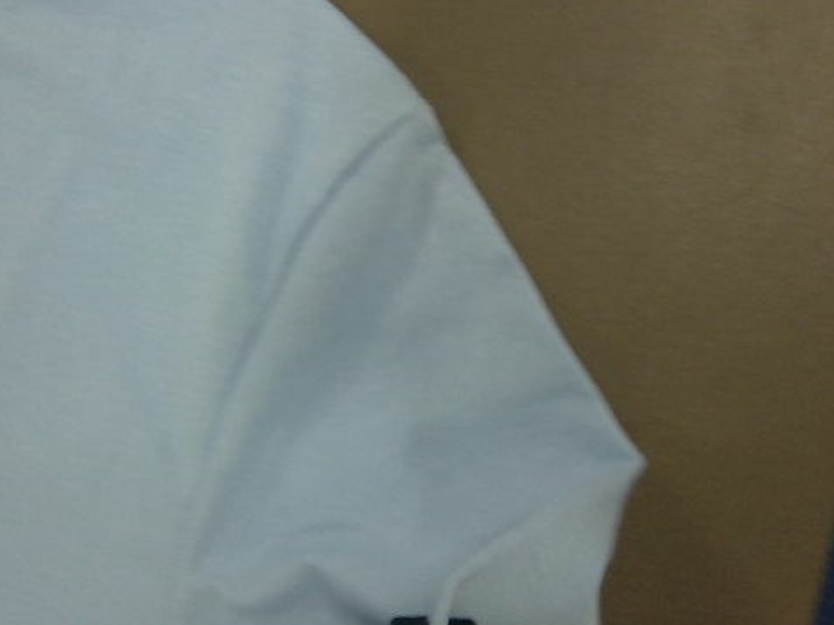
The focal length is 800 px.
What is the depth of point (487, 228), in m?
0.24
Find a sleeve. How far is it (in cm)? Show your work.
Pixel: (423, 455)
Endpoints: (241, 367), (613, 417)
Apparent size = √((613 − 241)² + (417 − 367)²) = 375 px
Physical size ≈ 10.4 cm
Depth = focal length × physical size ÷ apparent size = 800 × 10.4 ÷ 375 = 22.2 cm
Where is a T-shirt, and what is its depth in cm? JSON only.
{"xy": [191, 363], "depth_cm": 24.3}
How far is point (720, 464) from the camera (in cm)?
21.7
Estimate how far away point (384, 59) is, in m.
0.26
